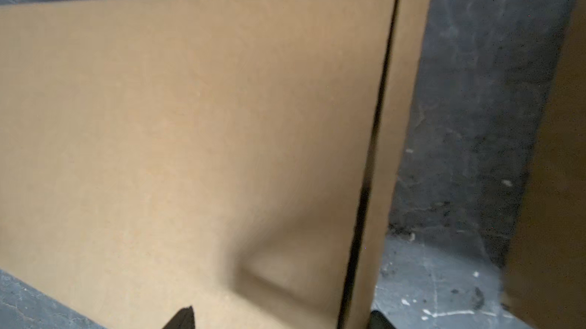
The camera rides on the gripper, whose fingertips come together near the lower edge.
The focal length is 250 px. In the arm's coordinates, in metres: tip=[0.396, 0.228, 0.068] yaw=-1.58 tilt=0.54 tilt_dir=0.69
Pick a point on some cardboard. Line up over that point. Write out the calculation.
Cardboard: pixel (164, 124)
Where the gripper would land: (281, 312)
Offset right in the image ≈ -0.053 m
Offset up in the image ≈ 0.072 m
Image right, in the arm's axes = (cos(yaw), sin(yaw)) = (cos(-1.58), sin(-1.58)) = (-0.009, -1.000)
Image up, in the arm's axes = (-sin(yaw), cos(yaw)) = (1.000, -0.009)
Move = offset right * image right + offset up * image up = -0.053 * (-0.009, -1.000) + 0.072 * (1.000, -0.009) = (0.072, 0.052) m
Goal = tip + move = (0.396, 0.228) + (0.072, 0.052) = (0.468, 0.280) m
Length of the move = sqrt(0.072^2 + 0.052^2) = 0.089 m
Lined up already (within 0.02 m)? 0.089 >= 0.02, so no
